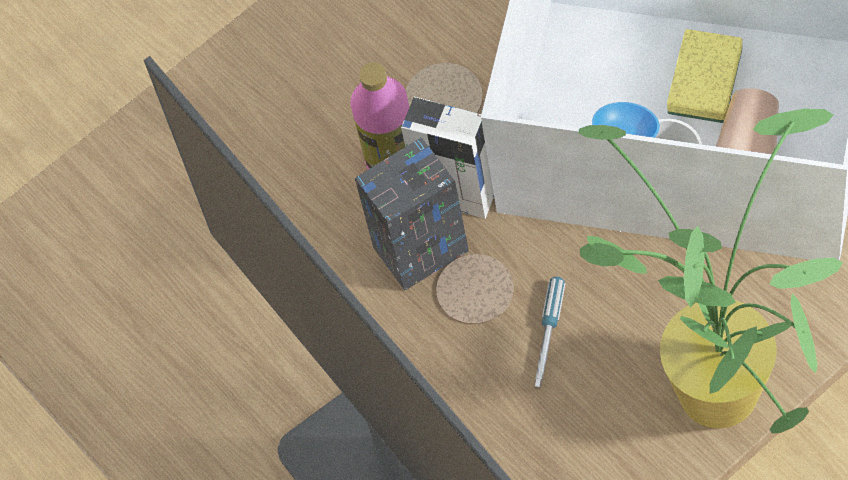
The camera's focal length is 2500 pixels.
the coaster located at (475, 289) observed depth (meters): 2.88
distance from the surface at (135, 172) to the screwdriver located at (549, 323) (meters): 0.55
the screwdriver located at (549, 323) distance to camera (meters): 2.83
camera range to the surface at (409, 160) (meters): 2.78
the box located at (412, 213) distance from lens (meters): 2.76
